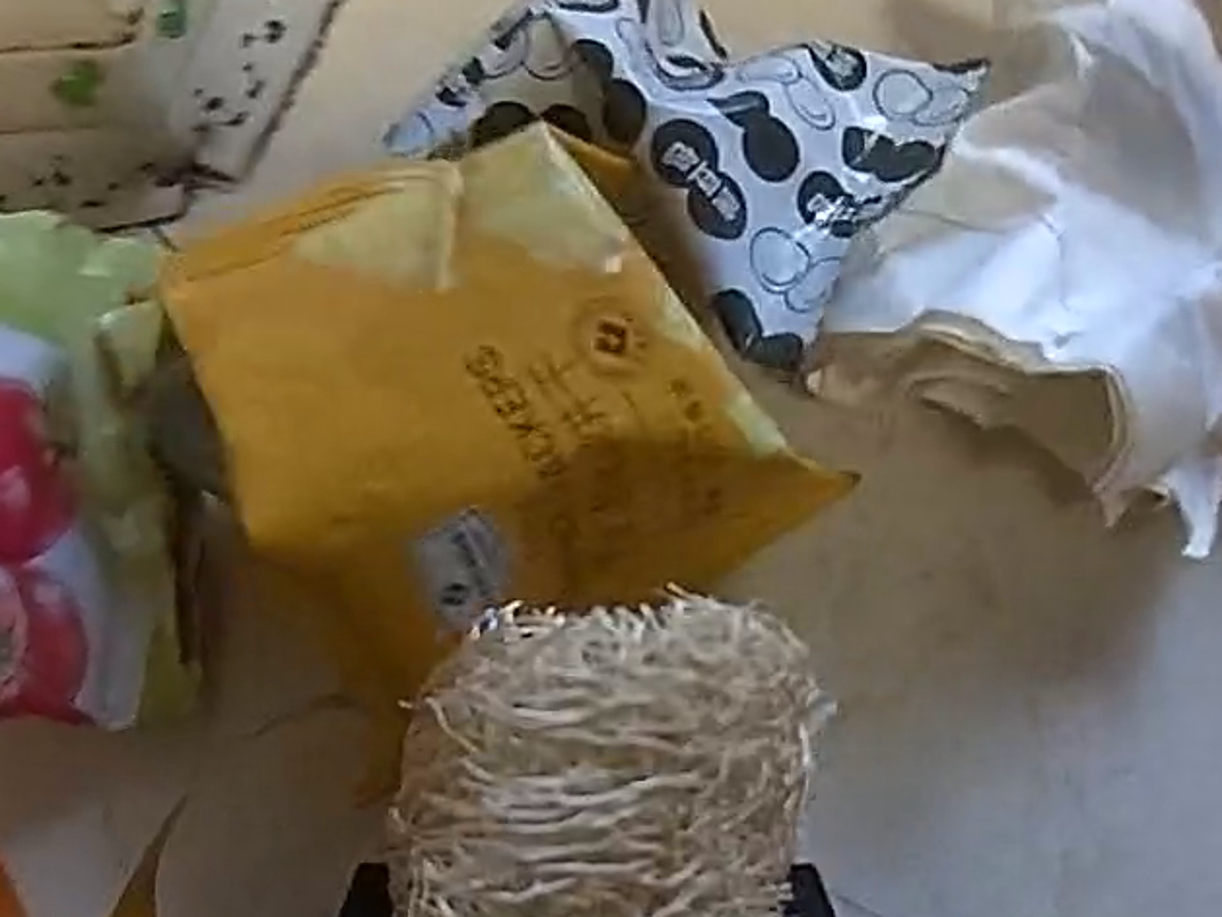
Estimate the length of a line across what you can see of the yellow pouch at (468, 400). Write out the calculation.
Real size ≈ 4.9 cm
Opposite edges: (231, 488), (692, 319)
Size in the image = √((692 − 231)² + (488 − 319)²) = 491 px
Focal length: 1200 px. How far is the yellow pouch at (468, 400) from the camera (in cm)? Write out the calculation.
Distance from the camera = focal length × real size / size in the image = 1200 × 4.9 / 491 = 12.0 cm
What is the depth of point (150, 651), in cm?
14.4
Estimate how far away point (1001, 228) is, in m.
0.137
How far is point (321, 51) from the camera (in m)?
0.181
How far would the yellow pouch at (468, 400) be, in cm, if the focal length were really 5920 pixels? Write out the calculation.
Distance from the camera = focal length × real size / size in the image = 5920 × 4.9 / 491 = 59.1 cm
